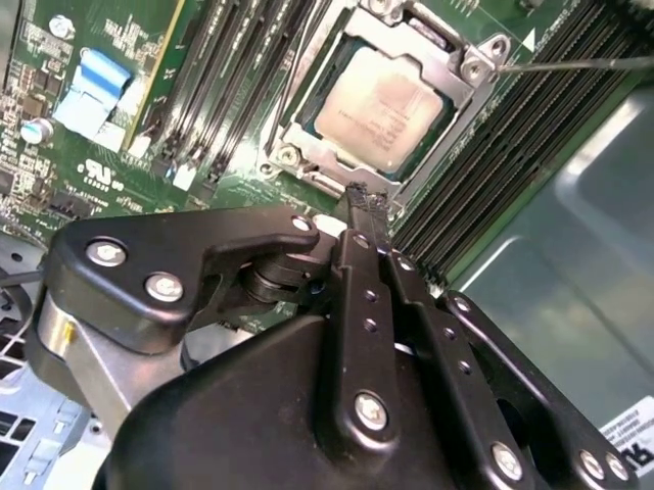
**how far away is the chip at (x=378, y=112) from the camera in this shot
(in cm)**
16.6 cm.

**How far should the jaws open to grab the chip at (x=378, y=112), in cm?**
4.3 cm.

